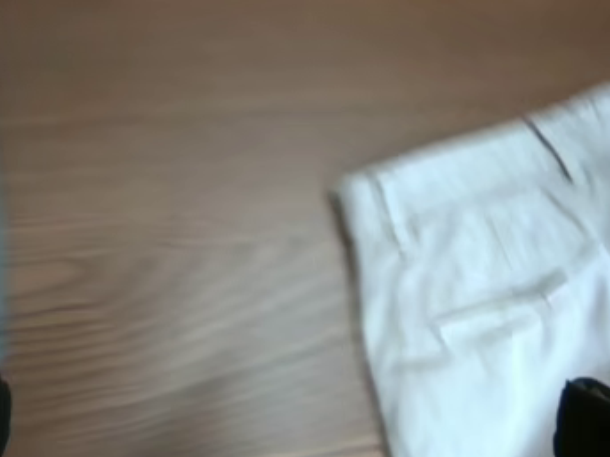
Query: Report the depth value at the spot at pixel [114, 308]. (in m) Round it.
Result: approximately 0.33 metres
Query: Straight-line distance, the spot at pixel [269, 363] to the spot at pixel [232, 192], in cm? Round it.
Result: approximately 10 centimetres
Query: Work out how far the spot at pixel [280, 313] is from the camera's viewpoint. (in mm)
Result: approximately 348 millimetres
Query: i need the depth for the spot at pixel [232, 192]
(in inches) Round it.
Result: approximately 14 inches
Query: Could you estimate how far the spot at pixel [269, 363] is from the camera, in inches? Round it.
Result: approximately 13 inches
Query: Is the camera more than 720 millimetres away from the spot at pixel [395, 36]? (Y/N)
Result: N
